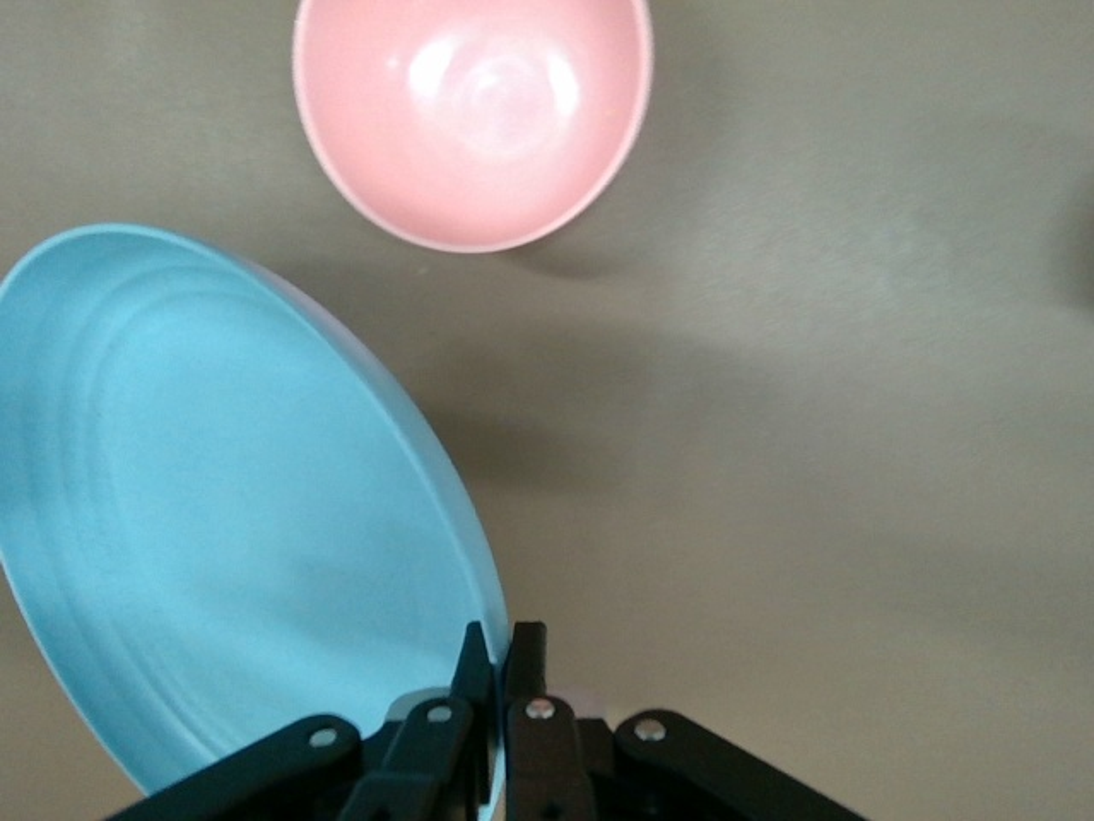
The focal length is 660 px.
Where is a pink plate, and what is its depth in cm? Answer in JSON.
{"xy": [469, 124], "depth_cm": 28.8}
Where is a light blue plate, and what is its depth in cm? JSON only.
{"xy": [245, 548], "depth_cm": 17.7}
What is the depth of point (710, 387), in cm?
30.9
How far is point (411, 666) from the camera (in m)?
0.171
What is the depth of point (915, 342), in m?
0.294
